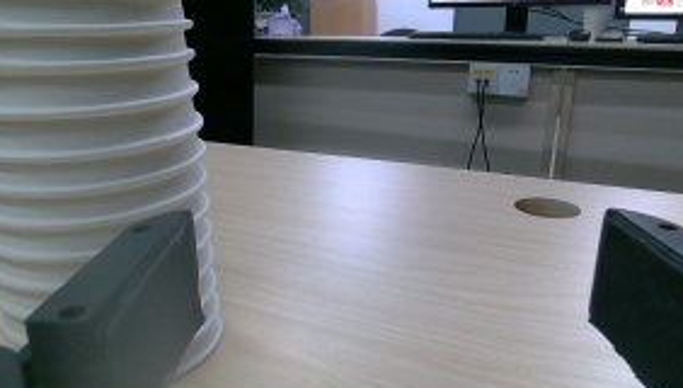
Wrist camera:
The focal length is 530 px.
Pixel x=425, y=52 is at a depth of 1.6m.
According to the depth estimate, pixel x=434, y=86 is 1.6m from the camera.
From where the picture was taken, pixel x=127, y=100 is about 0.2m away.
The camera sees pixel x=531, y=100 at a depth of 1.5m.
